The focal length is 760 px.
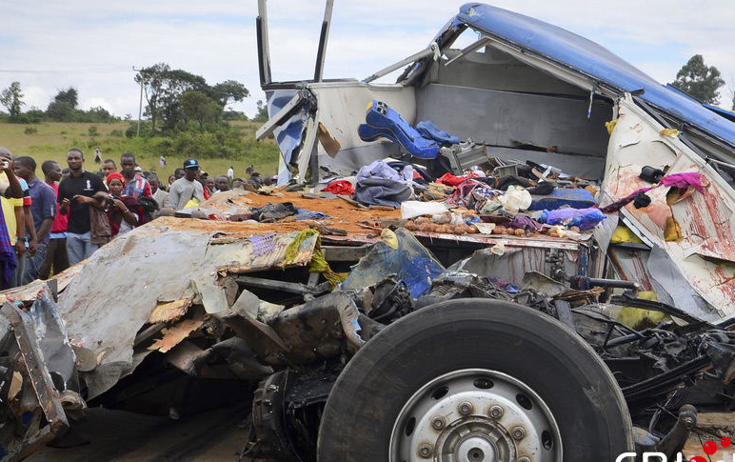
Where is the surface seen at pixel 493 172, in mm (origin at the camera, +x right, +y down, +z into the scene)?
(1509, -694, 9059)

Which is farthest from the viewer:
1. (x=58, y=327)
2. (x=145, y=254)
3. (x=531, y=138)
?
(x=531, y=138)

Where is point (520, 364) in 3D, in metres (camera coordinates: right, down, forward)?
(0.50, 0.44, 2.47)

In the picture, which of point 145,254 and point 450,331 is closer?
point 450,331

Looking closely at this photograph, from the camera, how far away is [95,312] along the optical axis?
14.2 feet

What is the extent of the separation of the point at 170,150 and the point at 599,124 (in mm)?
24451

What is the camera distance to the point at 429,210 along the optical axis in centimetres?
654

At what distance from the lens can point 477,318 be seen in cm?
253

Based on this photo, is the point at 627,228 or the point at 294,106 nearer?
the point at 627,228

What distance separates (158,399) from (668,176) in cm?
447

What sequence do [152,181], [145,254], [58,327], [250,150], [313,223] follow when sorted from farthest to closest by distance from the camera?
[250,150] > [152,181] > [313,223] > [145,254] > [58,327]

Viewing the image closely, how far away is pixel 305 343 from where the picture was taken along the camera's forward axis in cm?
367

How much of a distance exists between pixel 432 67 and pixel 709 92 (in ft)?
94.9

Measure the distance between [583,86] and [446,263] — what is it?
373 cm

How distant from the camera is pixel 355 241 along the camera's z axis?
497 centimetres

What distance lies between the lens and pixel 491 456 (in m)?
2.44

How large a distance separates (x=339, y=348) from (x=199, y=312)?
1.00 m

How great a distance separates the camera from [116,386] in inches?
169

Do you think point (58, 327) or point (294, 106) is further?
point (294, 106)

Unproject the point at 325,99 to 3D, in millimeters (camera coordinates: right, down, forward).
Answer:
(-512, -1589, 9190)

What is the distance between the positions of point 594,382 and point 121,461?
9.58 ft

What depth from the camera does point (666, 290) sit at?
5.98m

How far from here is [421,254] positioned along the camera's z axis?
480 cm
